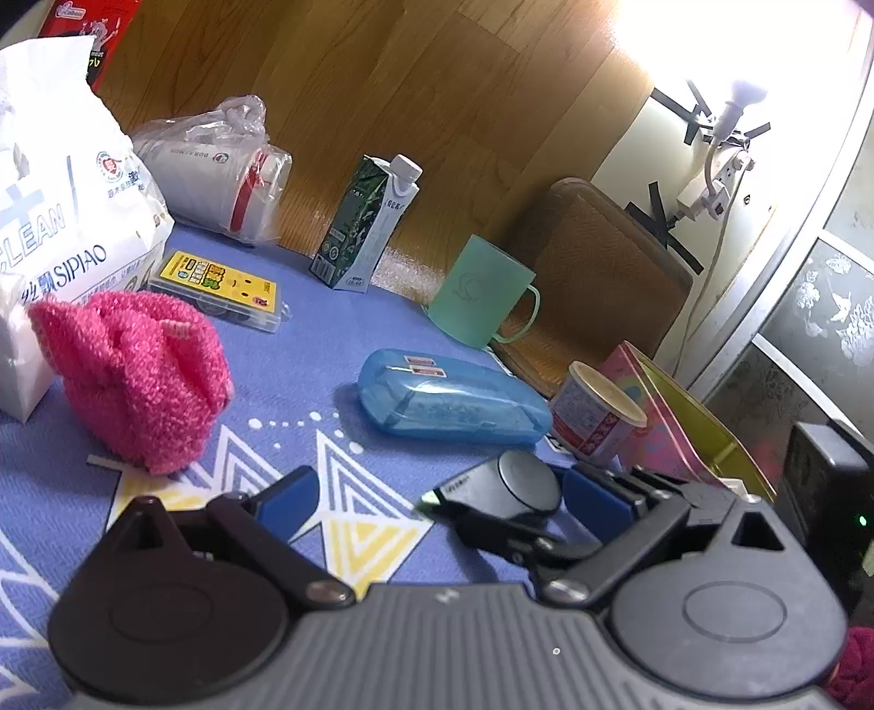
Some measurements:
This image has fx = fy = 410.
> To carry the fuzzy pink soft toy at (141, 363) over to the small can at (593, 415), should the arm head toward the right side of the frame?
yes
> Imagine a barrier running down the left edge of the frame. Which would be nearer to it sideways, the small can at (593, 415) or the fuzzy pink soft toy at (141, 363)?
the fuzzy pink soft toy
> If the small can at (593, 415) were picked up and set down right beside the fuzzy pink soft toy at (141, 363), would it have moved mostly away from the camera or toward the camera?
toward the camera
